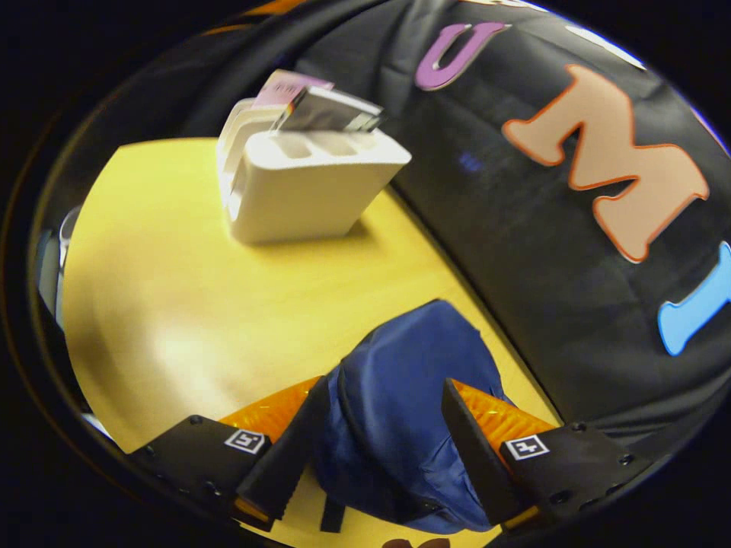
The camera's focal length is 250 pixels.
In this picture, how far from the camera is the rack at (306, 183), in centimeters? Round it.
about 22 centimeters

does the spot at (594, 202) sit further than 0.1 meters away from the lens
yes

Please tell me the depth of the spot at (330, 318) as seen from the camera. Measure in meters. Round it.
about 0.26 meters

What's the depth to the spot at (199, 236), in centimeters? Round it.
about 25 centimeters

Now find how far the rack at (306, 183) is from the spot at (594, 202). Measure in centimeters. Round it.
about 34 centimeters

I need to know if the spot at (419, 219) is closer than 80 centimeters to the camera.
yes

